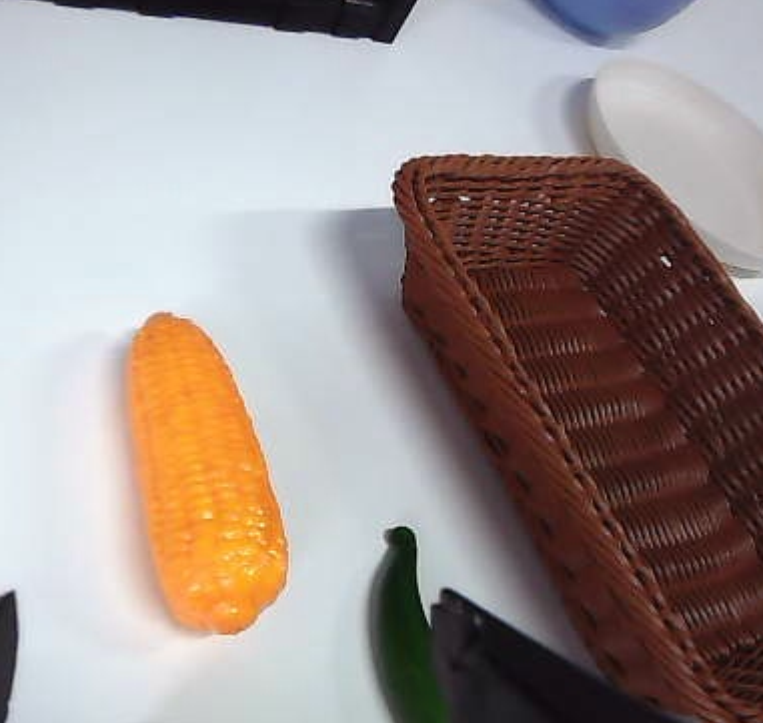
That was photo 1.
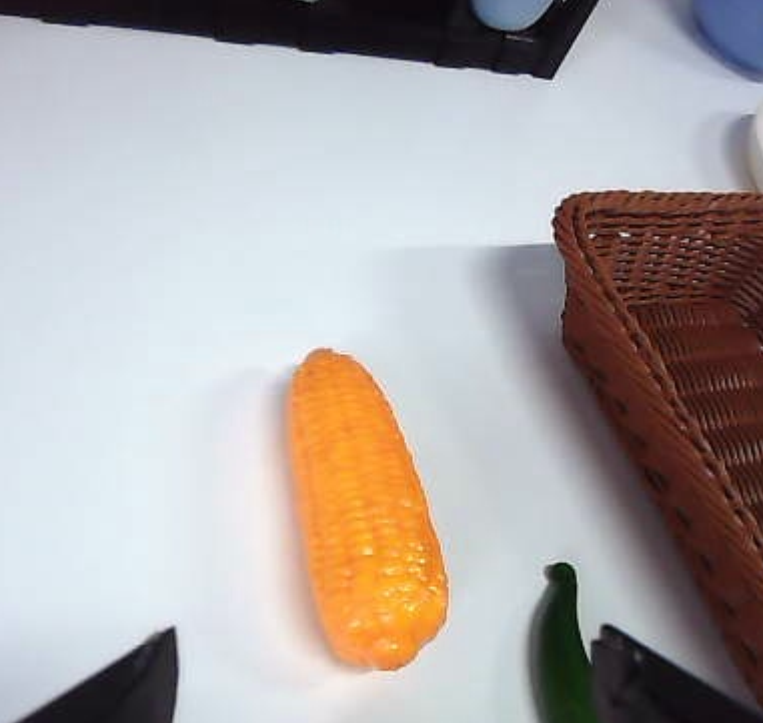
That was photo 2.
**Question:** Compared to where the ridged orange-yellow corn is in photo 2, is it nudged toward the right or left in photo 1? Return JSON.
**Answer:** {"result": "left"}

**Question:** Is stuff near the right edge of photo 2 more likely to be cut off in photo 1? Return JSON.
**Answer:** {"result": "no"}

